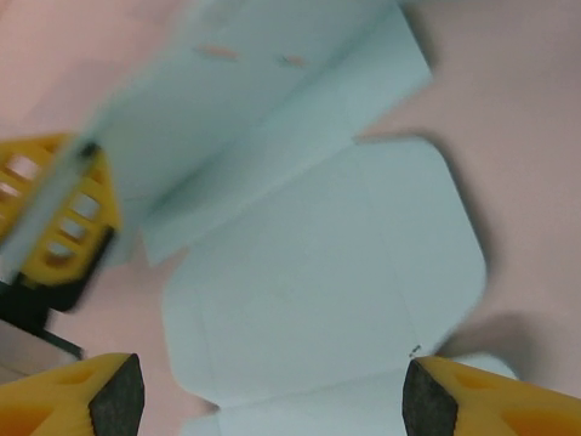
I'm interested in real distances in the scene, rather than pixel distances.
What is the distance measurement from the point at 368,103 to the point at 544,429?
16.5 cm

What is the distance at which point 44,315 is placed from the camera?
0.176 metres

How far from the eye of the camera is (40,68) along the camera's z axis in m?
0.460

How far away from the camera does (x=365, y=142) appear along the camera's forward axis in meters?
0.218

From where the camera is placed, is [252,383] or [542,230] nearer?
[542,230]

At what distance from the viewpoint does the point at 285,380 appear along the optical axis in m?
0.255

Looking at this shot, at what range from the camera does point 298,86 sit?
239mm

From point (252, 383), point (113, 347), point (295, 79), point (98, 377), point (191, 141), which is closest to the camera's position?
point (98, 377)

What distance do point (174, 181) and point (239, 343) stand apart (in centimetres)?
10.7

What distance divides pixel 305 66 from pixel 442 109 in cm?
6.7

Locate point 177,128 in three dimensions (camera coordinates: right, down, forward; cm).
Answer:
(-5.6, -4.4, 23.1)

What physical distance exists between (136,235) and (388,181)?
21.3 cm

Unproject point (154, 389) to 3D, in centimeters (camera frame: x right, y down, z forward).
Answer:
(-9.9, 12.5, 34.5)

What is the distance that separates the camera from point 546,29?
0.168 m

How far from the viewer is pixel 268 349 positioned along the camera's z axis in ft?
0.861

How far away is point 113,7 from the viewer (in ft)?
1.184

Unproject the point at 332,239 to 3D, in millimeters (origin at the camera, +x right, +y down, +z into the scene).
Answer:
(20, 10, 231)

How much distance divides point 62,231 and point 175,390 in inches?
7.09

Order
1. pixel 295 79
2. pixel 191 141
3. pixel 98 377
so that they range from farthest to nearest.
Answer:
pixel 191 141 → pixel 295 79 → pixel 98 377

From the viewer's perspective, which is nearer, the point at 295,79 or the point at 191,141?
the point at 295,79

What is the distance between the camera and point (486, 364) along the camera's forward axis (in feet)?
0.613

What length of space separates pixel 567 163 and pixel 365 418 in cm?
13.9

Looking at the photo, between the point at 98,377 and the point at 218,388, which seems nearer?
the point at 98,377
